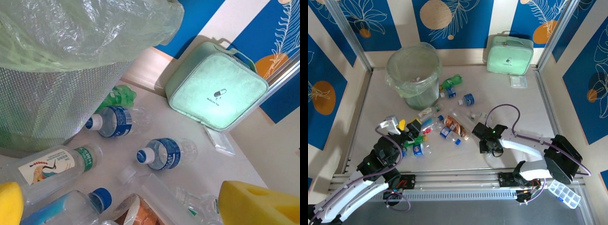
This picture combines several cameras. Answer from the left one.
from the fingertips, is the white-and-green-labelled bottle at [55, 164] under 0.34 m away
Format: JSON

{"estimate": true}

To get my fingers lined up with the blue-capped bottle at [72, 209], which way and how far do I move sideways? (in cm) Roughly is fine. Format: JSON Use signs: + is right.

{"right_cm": -5}

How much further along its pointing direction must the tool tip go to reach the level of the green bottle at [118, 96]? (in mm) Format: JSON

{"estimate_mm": 408}

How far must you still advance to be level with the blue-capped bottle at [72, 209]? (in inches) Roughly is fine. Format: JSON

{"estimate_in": 5}

